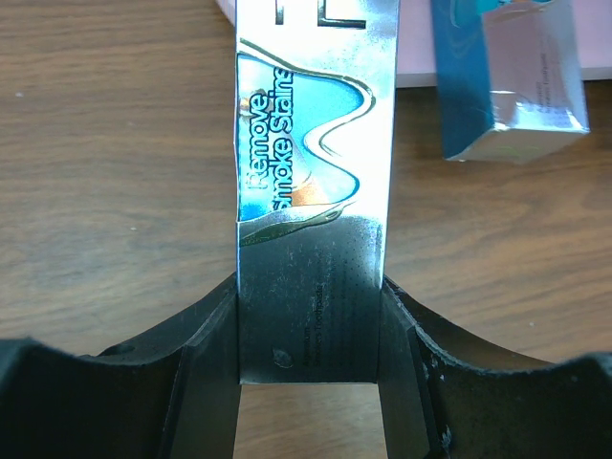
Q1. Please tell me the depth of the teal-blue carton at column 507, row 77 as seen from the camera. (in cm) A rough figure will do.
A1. 16

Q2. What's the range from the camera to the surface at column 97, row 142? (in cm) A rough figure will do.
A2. 20

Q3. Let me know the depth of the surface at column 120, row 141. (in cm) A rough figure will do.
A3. 20

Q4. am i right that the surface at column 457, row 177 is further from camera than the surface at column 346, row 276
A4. yes

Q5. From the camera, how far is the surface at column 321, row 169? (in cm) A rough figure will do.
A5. 11

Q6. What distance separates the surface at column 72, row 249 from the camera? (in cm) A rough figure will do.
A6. 19

